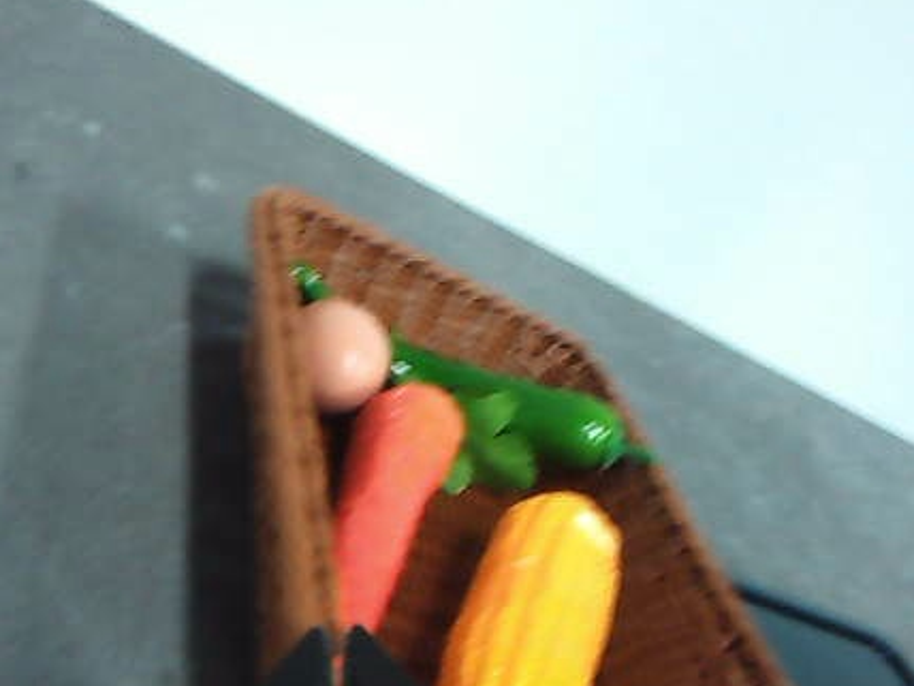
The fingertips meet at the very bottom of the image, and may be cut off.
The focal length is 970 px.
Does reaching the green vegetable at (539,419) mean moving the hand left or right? Right
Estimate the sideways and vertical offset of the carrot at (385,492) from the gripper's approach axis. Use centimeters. Right 1.4 centimeters and down 6.4 centimeters
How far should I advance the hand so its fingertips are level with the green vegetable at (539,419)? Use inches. ~11.2 inches
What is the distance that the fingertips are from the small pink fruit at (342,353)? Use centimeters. ~25.3 centimeters
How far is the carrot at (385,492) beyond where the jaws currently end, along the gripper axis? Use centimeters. ~18.6 centimeters
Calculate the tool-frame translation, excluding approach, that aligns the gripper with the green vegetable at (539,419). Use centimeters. Right 8.5 centimeters and down 7.4 centimeters
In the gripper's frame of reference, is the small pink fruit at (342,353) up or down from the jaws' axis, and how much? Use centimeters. Down 3.5 centimeters
